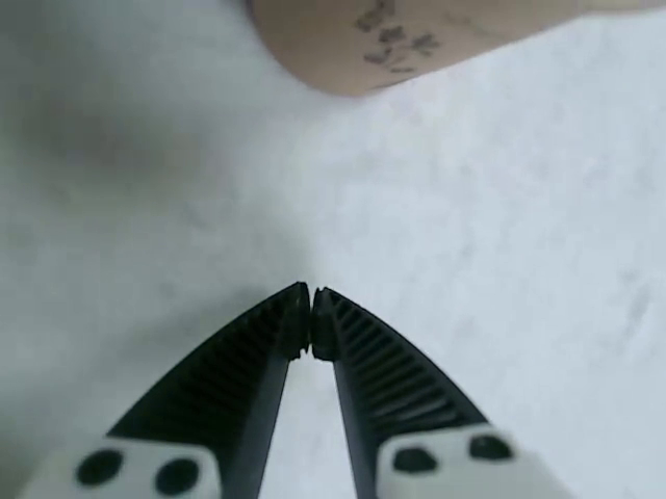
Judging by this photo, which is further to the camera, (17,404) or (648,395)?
(648,395)

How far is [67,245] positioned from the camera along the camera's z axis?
5.60 inches

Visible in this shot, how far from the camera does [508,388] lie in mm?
183

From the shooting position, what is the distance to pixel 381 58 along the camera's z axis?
3.97 inches

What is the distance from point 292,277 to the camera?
0.160 metres

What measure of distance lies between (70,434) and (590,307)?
19.3cm

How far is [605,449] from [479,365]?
71 millimetres

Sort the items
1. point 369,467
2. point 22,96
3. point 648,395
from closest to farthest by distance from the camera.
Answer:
1. point 369,467
2. point 22,96
3. point 648,395

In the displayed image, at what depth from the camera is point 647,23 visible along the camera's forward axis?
7.76 inches

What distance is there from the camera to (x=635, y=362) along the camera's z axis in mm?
199

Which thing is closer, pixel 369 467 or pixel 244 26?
pixel 369 467

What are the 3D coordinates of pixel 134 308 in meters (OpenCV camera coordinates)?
(-0.065, 0.018, 0.148)

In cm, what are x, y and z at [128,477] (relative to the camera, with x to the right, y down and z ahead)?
(-3.2, 3.4, 7.0)

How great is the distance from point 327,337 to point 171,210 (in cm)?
6.9

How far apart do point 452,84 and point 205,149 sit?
0.092 m

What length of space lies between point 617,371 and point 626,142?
9.5 cm

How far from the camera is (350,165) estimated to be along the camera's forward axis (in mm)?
165

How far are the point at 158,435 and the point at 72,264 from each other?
0.084 metres

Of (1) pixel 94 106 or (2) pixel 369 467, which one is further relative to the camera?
(1) pixel 94 106

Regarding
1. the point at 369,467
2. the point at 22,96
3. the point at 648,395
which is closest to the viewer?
the point at 369,467

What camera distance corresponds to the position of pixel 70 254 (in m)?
0.143

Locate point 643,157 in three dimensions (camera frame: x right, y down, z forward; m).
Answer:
(0.126, -0.039, 0.197)

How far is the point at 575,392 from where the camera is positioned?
19.1 cm
